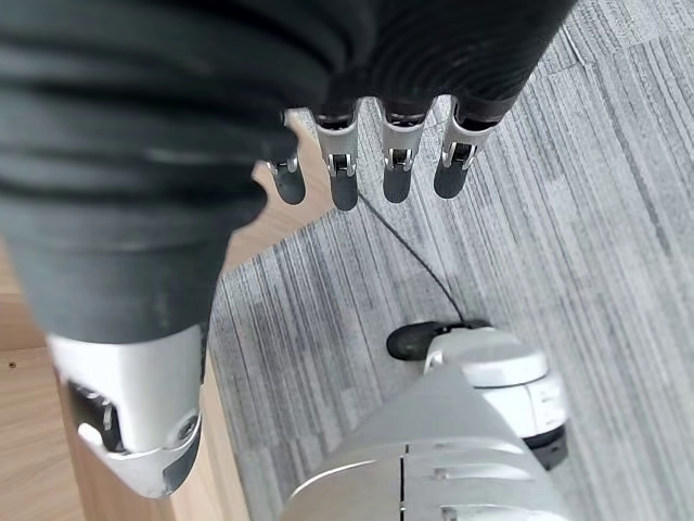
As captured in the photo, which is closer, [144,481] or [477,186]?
[144,481]

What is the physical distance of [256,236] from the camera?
600 mm

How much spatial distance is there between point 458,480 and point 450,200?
1.858 feet

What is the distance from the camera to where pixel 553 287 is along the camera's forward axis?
565 mm

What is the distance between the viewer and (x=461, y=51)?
6.6 centimetres

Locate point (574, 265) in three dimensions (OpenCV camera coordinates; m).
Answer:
(0.398, -0.017, 0.559)

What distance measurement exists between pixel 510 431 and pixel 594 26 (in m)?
0.732

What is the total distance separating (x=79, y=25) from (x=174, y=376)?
5.5cm

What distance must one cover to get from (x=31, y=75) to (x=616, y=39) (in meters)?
0.818

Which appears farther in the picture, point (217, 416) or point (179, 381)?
point (217, 416)

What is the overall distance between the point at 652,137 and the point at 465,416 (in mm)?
639

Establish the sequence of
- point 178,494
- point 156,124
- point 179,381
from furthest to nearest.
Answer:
point 178,494, point 179,381, point 156,124

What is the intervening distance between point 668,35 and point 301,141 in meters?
0.641

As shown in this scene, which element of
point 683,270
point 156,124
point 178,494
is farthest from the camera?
point 178,494

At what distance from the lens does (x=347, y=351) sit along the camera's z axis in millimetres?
661

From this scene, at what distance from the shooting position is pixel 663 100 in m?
0.537

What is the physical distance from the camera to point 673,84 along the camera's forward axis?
0.534 m

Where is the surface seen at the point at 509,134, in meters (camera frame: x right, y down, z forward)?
(0.311, -0.247, 0.597)

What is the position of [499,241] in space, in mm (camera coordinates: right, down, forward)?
(292, -60, 592)

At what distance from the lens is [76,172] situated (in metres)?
0.041

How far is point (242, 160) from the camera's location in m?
0.054

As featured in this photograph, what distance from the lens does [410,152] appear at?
0.169m
